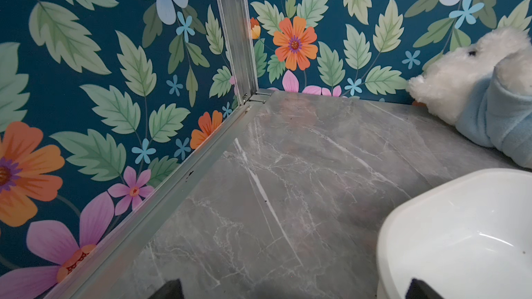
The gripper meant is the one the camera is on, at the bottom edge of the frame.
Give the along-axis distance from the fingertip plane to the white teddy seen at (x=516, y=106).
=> 15.2 centimeters.
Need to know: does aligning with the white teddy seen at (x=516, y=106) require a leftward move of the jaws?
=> No.
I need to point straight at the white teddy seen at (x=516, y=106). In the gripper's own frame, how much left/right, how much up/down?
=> Right: 20.4 centimeters, up: 3.2 centimeters.
